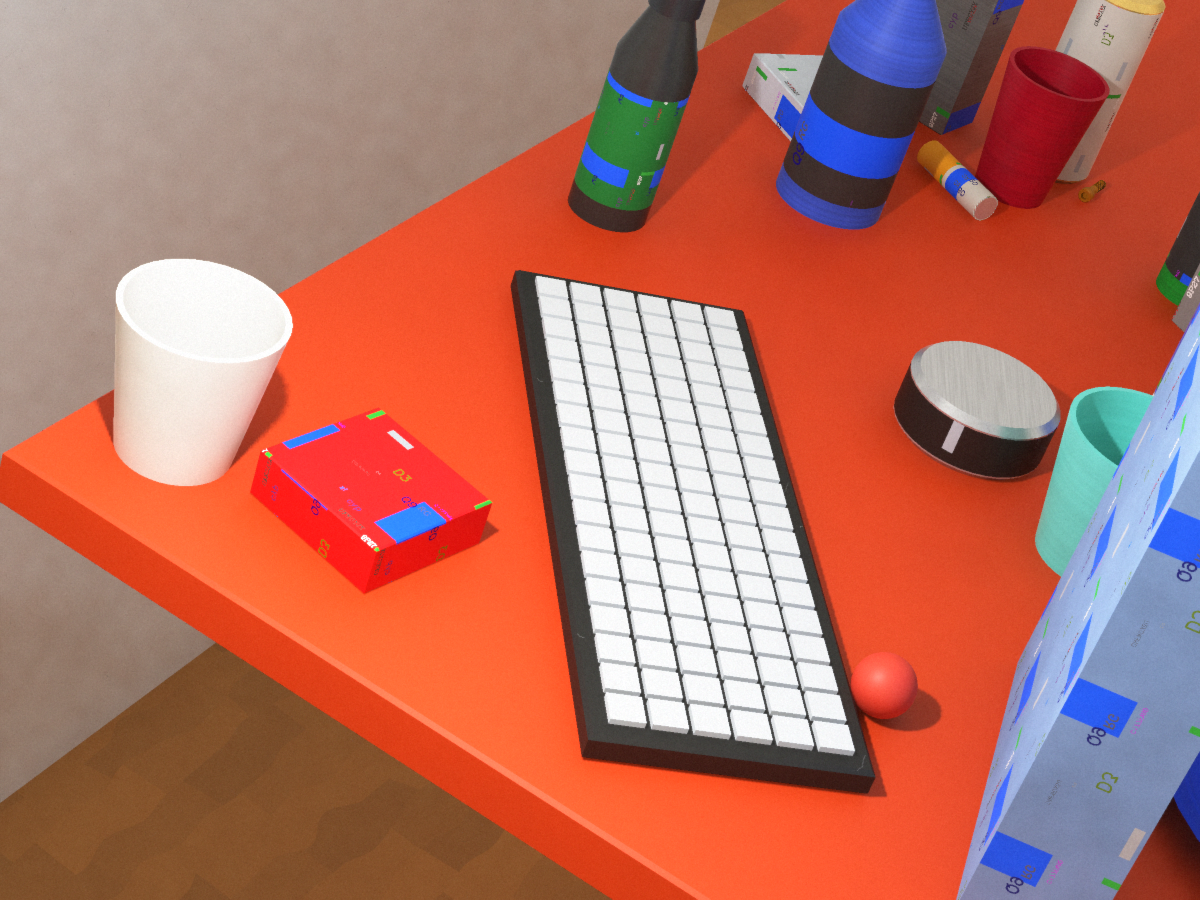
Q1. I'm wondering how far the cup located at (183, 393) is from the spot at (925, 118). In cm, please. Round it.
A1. roughly 71 cm

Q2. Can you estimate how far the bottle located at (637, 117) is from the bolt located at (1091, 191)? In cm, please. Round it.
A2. roughly 39 cm

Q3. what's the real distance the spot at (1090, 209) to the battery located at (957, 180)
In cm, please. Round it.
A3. roughly 11 cm

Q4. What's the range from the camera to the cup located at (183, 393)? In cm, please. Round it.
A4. roughly 105 cm

